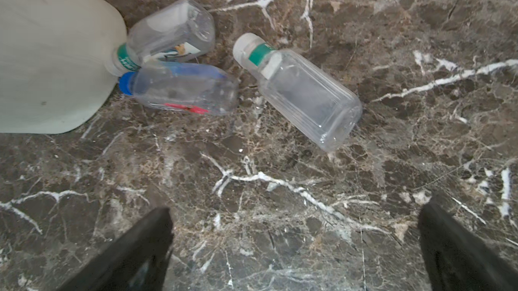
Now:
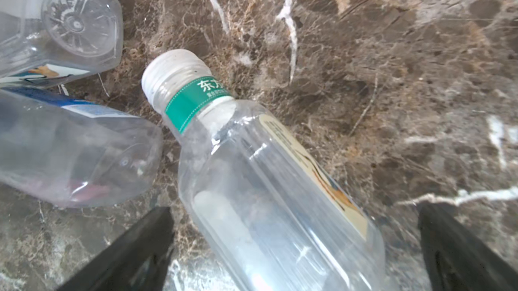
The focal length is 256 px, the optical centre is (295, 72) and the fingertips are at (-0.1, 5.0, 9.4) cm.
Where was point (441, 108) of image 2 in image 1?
[390, 50]
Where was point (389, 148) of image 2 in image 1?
[365, 74]
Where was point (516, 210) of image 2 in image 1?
[432, 94]
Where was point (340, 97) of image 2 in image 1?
[337, 53]
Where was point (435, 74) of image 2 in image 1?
[386, 35]
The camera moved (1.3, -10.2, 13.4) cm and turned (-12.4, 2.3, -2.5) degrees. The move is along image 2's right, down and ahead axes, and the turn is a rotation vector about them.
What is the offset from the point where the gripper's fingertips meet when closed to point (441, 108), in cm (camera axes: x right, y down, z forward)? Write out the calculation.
In image 1: (390, 50)
Lens distortion: small
With the camera's turn undone = (390, 50) rotated by (12.4, -2.3, 2.5) degrees = (384, -3)
Shift in y = -3 - 108 = -111 px
Pixels from centre = -3 - 72 = -75 px
Depth = (focal length × move down - pixels from centre × move ahead) / shift = (256 × (-10.2) - (-75) × 13.4) / (-111) = (-2611.2 - (-1005)) / (-111) = -1606.2 / (-111) = 14.5 cm
Right of the camera = (x - centre x) × depth / focal length = (441 - 295) × 14.5 / 256 = 8.3 cm
Down from the camera = (y - centre y) × depth / focal length = (108 - 72) × 14.5 / 256 = 2.0 cm
Offset = (right, down, depth) - fingertips = (8.3, 2.0, 14.5) - (-0.1, 5.0, 9.4) = (8.4, -3.0, 5.1) cm
Between the fingers? no
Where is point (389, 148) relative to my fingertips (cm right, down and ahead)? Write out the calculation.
In image 1: (365, 74)
Lens distortion: small
With the camera's turn undone = (365, 74) rotated by (12.4, -2.3, 2.5) degrees = (356, 21)
Shift in y = 21 - 148 = -127 px
Pixels from centre = 21 - 72 = -51 px
Depth = (focal length × move down - pixels from centre × move ahead) / shift = (256 × (-10.2) - (-51) × 13.4) / (-127) = (-2611.2 - (-683.4)) / (-127) = -1927.8 / (-127) = 15.2 cm
Right of the camera ≈ 5.6 cm
Down from the camera ≈ 4.3 cm
Offset = (right, down, depth) - fingertips = (5.6, 4.3, 15.2) - (-0.1, 5.0, 9.4) = (5.7, -0.7, 5.8) cm
Between the fingers? no
